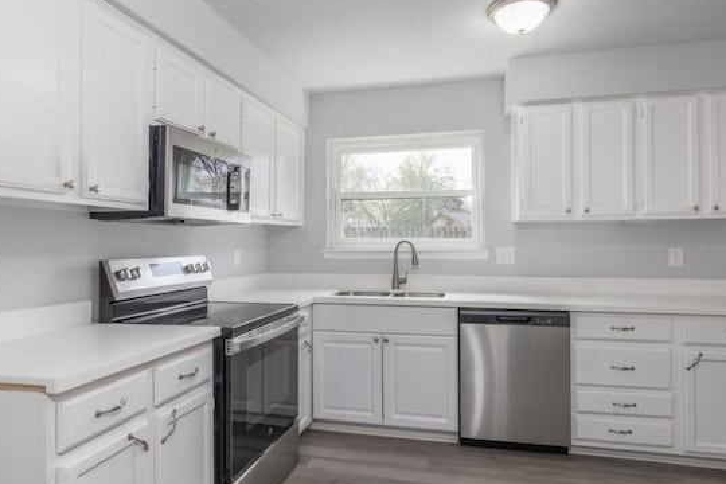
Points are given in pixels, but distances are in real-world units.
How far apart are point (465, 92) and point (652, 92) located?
46.2 inches

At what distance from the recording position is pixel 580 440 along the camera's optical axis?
2768 mm

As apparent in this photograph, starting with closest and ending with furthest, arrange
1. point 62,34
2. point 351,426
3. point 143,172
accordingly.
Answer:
point 62,34 < point 143,172 < point 351,426

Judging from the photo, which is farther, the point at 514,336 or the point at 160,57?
the point at 514,336

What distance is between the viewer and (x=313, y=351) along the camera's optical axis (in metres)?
3.11

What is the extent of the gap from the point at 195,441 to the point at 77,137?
3.86ft

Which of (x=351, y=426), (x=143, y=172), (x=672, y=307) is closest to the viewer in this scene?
(x=143, y=172)

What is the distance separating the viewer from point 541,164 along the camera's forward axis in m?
3.12

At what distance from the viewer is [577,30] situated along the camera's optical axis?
2.75 metres

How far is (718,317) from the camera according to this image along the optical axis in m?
2.59

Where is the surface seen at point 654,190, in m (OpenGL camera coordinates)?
(1.75, 0.31, -2.96)

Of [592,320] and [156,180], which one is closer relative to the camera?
[156,180]

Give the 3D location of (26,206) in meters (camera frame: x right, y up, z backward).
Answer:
(-1.23, 0.13, -1.77)

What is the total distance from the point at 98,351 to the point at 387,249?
2415 millimetres

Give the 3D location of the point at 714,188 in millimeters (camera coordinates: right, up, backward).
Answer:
(2054, 309, -2890)

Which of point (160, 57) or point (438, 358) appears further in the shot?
point (438, 358)

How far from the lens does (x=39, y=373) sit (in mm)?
1263

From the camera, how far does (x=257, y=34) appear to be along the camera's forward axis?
279cm

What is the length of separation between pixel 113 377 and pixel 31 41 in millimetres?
1069

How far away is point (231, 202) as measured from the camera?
252 cm

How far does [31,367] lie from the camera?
1317 millimetres

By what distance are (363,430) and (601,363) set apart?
58.1 inches

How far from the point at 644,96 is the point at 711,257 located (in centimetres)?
111
